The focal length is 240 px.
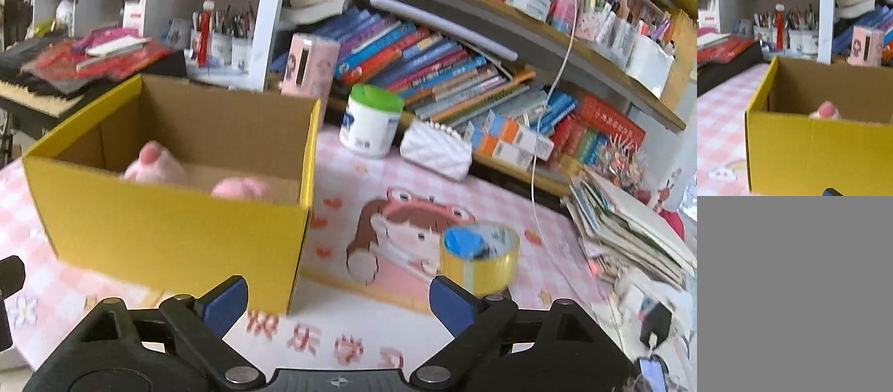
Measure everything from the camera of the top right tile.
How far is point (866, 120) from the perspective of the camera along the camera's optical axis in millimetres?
458

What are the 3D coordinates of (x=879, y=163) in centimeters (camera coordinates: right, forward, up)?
(9.4, 24.1, -6.8)

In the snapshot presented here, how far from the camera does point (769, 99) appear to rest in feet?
1.149

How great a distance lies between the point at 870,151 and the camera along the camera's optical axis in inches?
9.23

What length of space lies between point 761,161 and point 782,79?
208 millimetres

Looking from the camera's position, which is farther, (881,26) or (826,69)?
(881,26)

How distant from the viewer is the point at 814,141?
0.235 metres

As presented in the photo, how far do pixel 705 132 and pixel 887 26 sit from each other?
0.601 m

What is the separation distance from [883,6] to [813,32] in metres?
0.280

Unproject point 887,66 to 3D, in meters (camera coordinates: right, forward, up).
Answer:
(0.294, 0.706, 0.107)

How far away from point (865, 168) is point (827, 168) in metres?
0.043

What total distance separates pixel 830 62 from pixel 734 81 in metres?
0.286

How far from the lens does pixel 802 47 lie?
0.889 meters

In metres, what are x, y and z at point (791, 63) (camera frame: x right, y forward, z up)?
(-0.005, 0.422, 0.061)

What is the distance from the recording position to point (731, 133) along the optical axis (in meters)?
0.398

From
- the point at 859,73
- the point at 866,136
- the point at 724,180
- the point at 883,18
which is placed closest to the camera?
the point at 866,136

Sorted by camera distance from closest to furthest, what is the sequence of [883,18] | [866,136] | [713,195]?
[866,136], [713,195], [883,18]

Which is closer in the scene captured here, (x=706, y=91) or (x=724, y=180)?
(x=724, y=180)

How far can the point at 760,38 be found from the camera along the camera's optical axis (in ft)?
2.997

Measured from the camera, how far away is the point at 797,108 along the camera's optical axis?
0.456 meters

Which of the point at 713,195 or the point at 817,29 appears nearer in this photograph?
the point at 713,195

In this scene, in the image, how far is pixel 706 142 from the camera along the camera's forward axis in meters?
0.369

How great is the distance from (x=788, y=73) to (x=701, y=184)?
0.798 feet
